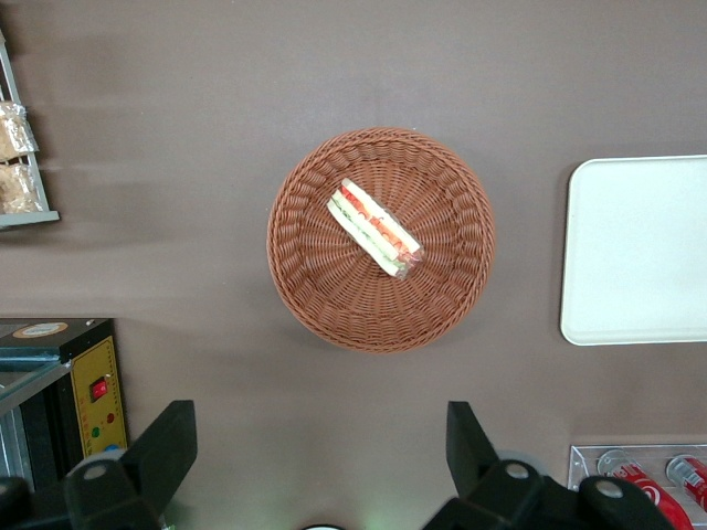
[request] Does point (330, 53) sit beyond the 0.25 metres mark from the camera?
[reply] yes
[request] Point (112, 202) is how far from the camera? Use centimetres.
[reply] Roughly 59.9 centimetres from the viewpoint.
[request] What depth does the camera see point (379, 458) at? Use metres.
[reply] It's 0.675 metres away.
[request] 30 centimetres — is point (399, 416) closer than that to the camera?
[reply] no
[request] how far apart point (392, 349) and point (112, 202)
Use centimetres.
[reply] Roughly 44.2 centimetres in a straight line.
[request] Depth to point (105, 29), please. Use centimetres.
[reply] It's roughly 55.3 centimetres from the lens.
